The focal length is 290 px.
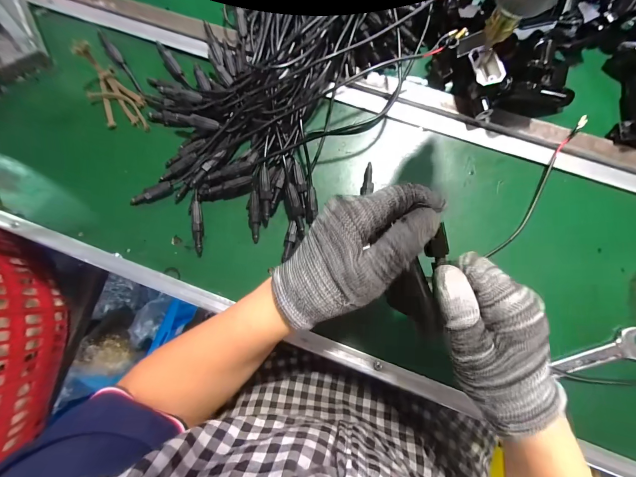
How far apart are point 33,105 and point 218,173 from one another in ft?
0.926

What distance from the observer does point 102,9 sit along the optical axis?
351mm

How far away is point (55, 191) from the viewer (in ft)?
1.152

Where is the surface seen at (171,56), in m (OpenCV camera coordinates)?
(-0.169, -0.210, 0.333)

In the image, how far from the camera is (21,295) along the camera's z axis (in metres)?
0.456

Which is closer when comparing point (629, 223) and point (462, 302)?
point (462, 302)

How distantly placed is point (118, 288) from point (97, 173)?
493 millimetres

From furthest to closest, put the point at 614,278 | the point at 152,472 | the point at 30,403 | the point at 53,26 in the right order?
the point at 30,403 → the point at 53,26 → the point at 614,278 → the point at 152,472

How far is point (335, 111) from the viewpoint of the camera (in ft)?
1.068

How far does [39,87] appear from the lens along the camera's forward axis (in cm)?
36.0

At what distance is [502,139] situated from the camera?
30.5cm

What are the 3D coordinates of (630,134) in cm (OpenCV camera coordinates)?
(30.0, -10.0, 27.7)

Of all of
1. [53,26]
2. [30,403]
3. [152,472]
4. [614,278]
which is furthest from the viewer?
[30,403]

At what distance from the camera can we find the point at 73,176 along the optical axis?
0.390m

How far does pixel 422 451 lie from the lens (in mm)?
295

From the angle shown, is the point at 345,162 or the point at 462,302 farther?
the point at 345,162

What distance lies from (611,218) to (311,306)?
0.320 m

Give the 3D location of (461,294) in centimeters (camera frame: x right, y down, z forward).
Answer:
(9.0, 3.5, 18.2)

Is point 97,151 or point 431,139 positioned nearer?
point 431,139

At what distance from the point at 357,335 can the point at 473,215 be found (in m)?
0.175

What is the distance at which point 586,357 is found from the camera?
277 mm

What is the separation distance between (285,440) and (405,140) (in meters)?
0.301

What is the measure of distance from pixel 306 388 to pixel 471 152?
1.051 feet
